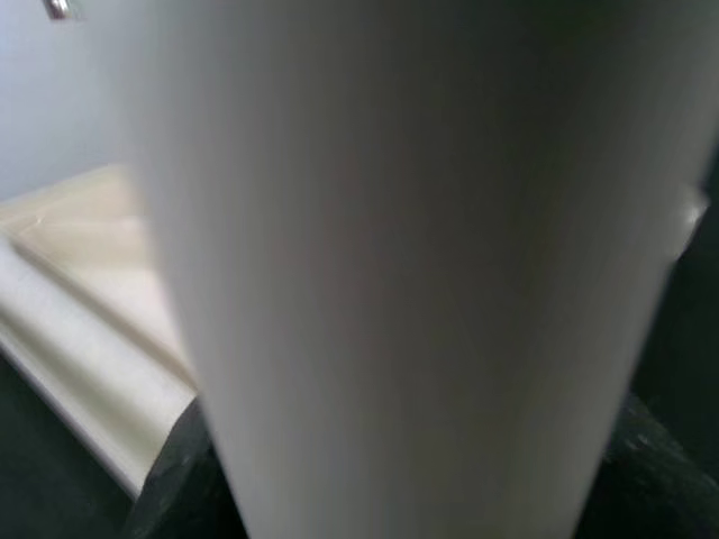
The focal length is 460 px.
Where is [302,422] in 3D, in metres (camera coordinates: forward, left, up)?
(0.061, 0.008, -0.021)

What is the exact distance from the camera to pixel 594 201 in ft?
0.22

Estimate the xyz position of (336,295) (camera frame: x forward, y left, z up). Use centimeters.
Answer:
(5.3, 0.3, -0.4)

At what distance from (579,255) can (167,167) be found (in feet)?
0.20

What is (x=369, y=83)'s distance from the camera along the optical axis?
4.5 cm

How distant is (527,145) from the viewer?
0.154 ft

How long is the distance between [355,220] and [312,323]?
0.01 meters

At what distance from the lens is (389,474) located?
62mm

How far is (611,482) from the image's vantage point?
0.06 m

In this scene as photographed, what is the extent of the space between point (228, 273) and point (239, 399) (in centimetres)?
1.8

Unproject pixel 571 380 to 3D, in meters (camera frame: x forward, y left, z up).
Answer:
(0.062, -0.029, -0.016)

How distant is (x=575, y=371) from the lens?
0.210ft

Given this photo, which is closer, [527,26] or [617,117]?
[527,26]

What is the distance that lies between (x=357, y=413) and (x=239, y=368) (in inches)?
0.70

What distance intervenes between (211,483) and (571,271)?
56mm

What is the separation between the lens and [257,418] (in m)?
0.06

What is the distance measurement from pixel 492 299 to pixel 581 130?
0.02m

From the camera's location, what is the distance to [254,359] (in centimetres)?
6.1

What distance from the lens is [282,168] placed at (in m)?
0.05
